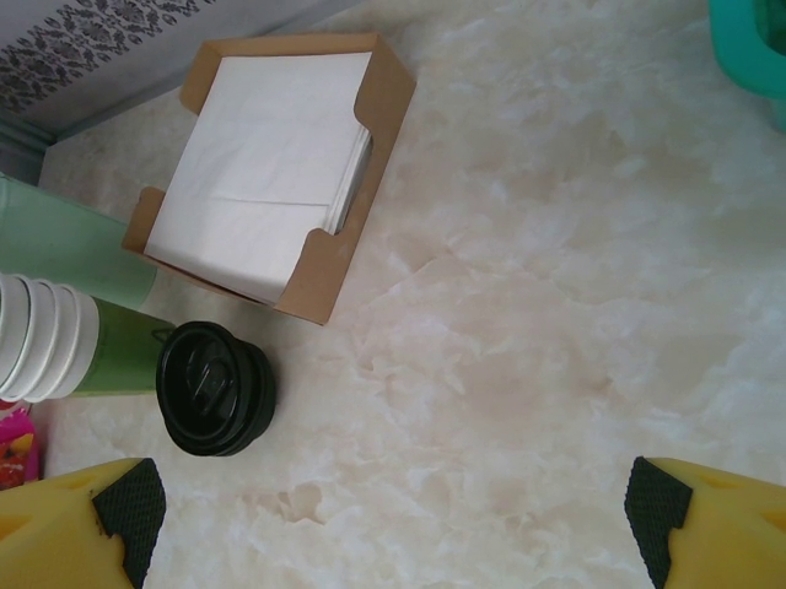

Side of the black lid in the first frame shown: left.
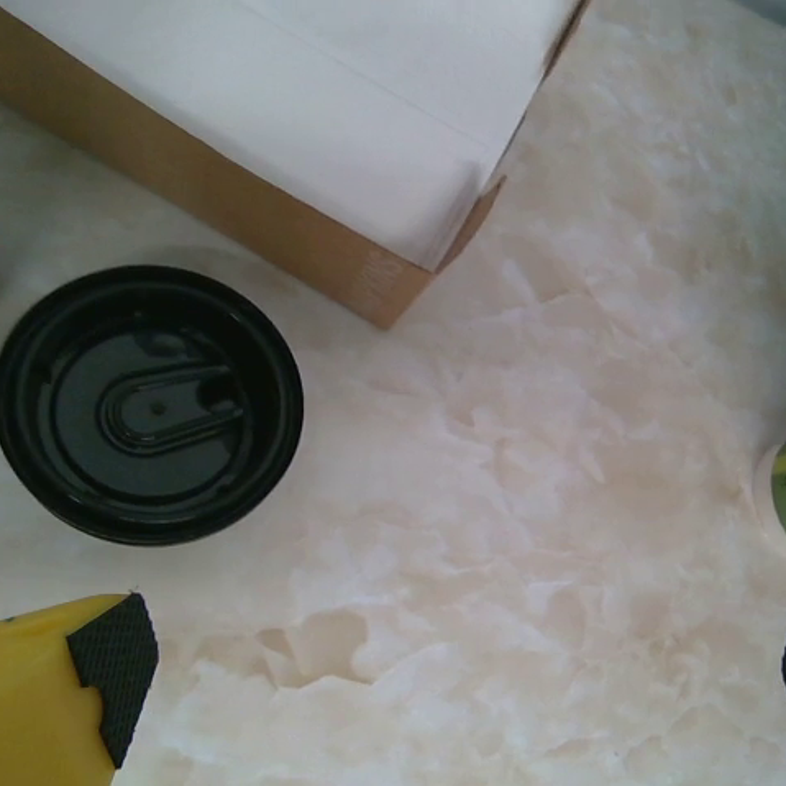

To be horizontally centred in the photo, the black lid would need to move right.
